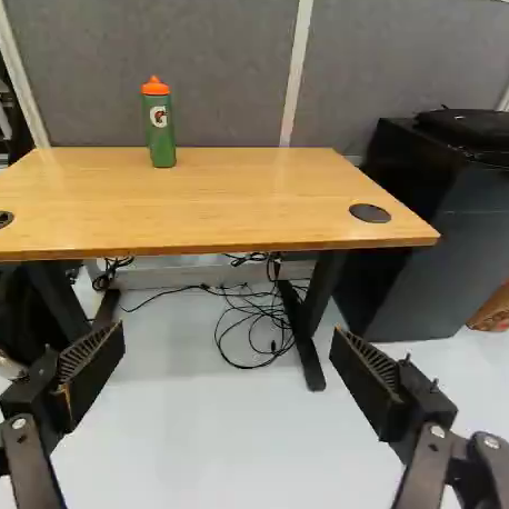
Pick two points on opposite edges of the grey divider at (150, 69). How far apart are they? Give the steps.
Real size ~ 80.1 cm
Opposite edges: (26, 69), (288, 69)
Apparent size = 288 - 26 = 262 px
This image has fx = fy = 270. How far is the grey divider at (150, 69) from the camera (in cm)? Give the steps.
Depth = focal length * real size / apparent size = 270 * 80.1 / 262 = 82.5 cm
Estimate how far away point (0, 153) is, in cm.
275.8
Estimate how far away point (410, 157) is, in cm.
78.6
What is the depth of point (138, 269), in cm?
127.3
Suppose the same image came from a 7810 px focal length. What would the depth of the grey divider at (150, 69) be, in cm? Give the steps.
Depth = focal length * real size / apparent size = 7810 * 80.1 / 262 = 2387.7 cm
